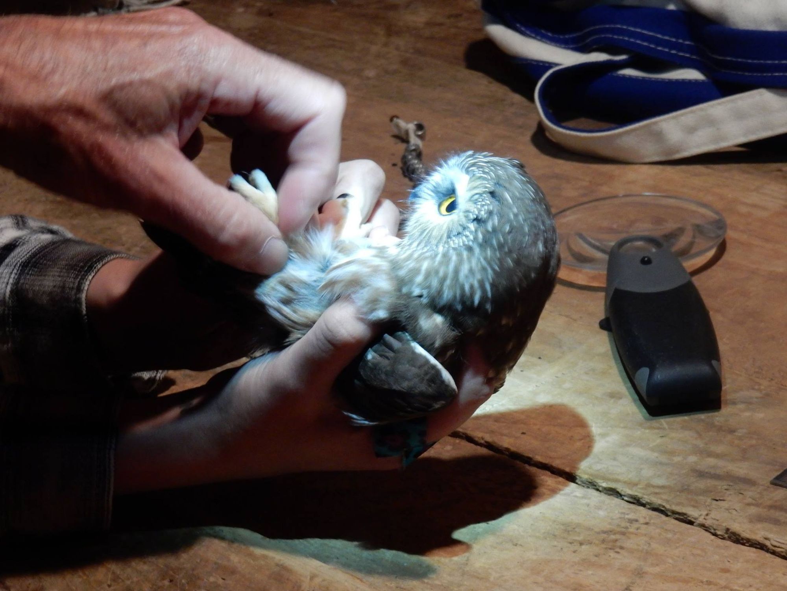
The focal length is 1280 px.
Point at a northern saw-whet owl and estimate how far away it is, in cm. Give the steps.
Pixel: (418, 283)
Endpoints: (257, 336), (556, 238)
Apparent span = sqrt((556 - 257)^2 + (336 - 238)^2) = 315 px
True span: about 12.7 cm
Distance = focal length * true span / apparent span = 1280 * 12.7 / 315 = 51.6 cm
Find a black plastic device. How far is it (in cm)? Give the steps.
Pixel: (660, 325)
Endpoints: (625, 237), (691, 404)
Apparent span = sqrt((691 - 625)^2 + (404 - 237)^2) = 180 px
True span: about 9.0 cm
Distance = focal length * true span / apparent span = 1280 * 9.0 / 180 = 64.0 cm
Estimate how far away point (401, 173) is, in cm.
83.2
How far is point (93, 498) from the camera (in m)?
0.584
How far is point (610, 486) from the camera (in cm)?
59.0
